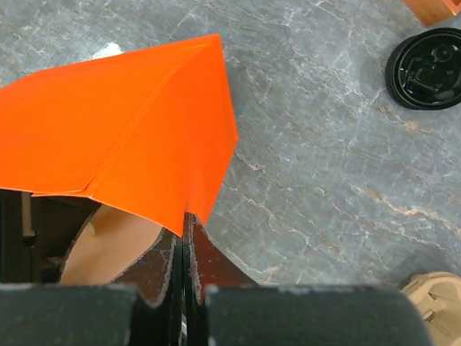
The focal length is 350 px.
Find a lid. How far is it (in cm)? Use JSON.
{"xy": [432, 68], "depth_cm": 40.5}
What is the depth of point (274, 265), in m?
0.466
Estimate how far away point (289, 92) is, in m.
0.441
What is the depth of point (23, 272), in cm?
16.7
